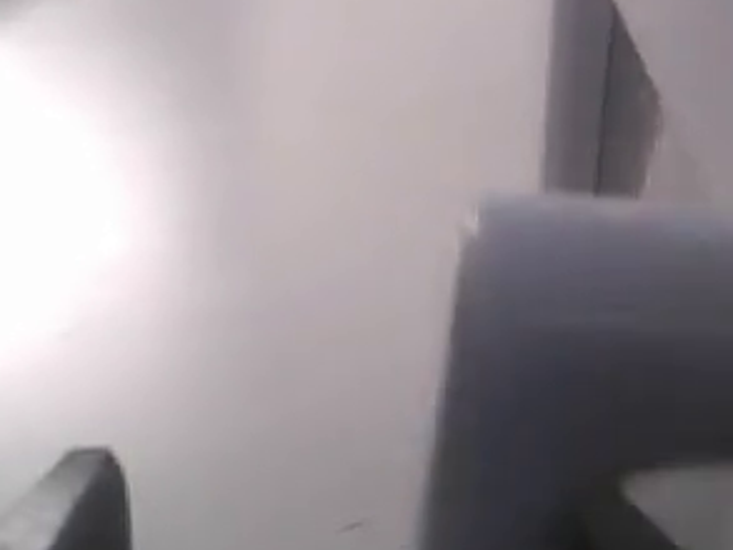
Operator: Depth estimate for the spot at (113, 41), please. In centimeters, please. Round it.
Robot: 87 centimeters
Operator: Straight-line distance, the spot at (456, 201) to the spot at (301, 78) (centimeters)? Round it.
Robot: 20 centimeters
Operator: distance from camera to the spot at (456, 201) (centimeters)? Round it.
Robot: 66 centimeters
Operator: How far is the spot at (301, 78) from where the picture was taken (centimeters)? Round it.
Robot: 81 centimeters
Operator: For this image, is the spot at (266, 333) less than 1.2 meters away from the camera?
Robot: yes
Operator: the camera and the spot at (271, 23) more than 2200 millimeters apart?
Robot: no
